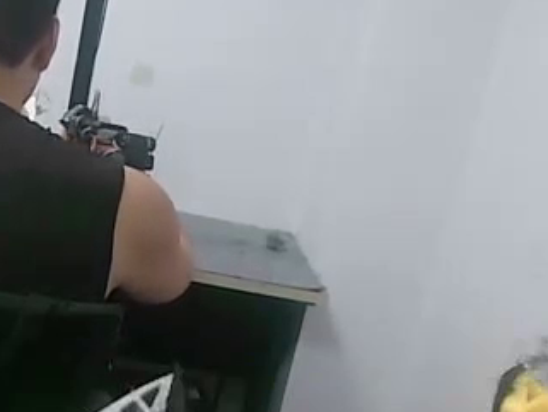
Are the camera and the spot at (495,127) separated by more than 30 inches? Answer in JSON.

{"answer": true}

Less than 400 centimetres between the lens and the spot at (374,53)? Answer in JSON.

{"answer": true}

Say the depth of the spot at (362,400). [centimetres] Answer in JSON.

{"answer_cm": 190.6}

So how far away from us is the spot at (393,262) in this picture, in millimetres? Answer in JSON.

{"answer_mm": 1795}

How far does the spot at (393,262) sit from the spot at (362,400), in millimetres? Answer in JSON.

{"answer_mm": 374}

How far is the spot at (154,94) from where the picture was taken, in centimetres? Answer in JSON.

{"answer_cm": 165.0}

